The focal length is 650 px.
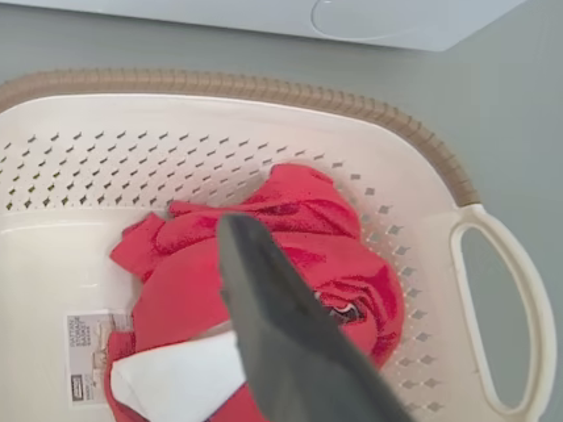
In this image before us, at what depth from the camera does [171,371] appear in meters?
0.35

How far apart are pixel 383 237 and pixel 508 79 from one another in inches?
12.33

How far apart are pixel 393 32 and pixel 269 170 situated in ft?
0.72

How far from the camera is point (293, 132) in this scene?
14.65 inches

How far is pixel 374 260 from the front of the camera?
38.8 centimetres

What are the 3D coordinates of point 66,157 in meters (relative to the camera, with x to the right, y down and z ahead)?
(-0.116, -0.028, 0.334)

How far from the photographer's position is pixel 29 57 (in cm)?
41.3

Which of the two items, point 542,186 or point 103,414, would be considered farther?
point 542,186

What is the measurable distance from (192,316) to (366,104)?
0.15m

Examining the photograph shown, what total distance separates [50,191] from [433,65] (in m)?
0.39

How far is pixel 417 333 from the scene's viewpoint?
0.41m

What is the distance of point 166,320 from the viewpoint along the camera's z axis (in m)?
0.36

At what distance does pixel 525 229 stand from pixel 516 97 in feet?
0.42

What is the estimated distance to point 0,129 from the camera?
28.0cm

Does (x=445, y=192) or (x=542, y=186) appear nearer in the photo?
(x=445, y=192)

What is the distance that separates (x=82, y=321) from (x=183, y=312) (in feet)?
0.24

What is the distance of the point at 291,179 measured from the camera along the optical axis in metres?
0.40

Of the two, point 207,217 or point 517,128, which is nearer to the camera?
point 207,217

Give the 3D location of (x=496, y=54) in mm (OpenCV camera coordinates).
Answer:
(194, -148, 656)

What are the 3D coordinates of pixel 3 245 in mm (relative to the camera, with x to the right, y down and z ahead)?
(-168, 24, 366)

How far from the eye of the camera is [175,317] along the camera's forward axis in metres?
0.36
